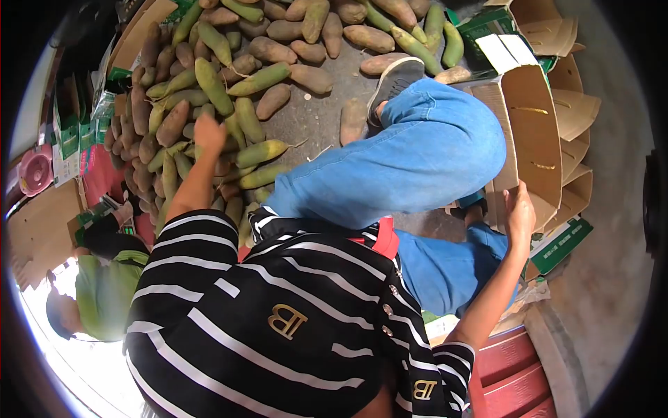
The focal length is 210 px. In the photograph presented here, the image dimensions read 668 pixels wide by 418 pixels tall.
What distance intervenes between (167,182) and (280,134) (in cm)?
39.8

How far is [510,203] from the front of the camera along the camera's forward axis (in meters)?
0.30

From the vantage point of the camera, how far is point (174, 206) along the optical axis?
0.861 ft

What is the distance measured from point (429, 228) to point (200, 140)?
81.3cm

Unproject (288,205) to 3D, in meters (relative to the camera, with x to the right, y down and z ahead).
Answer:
(-0.074, 0.002, 0.352)

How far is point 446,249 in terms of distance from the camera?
427mm

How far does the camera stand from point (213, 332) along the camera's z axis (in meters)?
0.12

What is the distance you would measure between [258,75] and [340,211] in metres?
0.47

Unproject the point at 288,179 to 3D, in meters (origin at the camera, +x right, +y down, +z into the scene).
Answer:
(-0.077, -0.045, 0.369)

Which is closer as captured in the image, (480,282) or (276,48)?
(480,282)

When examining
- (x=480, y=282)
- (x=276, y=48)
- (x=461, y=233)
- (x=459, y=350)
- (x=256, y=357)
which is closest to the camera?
(x=256, y=357)

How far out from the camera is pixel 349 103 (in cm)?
53.4

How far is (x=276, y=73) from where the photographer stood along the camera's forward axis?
1.609ft

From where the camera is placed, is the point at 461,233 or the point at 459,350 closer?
the point at 459,350

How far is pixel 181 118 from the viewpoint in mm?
477

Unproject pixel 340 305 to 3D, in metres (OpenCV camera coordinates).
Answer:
(0.008, 0.101, 0.199)

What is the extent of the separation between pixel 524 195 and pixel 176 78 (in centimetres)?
89.5

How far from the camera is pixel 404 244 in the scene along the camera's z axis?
45.7 centimetres

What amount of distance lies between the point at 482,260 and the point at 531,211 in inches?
6.06

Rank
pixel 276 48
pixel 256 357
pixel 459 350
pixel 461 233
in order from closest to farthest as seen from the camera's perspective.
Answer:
pixel 256 357 → pixel 459 350 → pixel 276 48 → pixel 461 233

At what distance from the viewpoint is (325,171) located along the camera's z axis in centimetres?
31.1

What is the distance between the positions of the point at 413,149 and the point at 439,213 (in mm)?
616

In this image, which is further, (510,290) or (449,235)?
(449,235)
